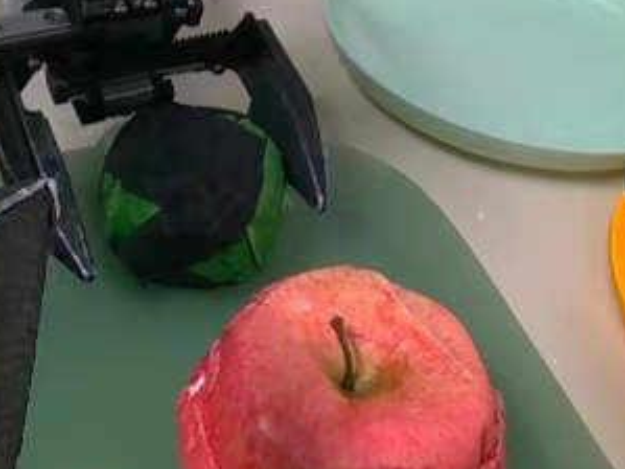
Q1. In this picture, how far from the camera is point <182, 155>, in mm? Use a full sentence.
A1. Point <182, 155> is at a depth of 244 millimetres.

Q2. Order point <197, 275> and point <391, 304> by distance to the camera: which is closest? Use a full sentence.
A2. Of point <197, 275> and point <391, 304>, nearest the camera position is point <391, 304>.

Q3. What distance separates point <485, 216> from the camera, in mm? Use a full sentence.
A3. The z-distance from the camera to point <485, 216> is 324 millimetres.

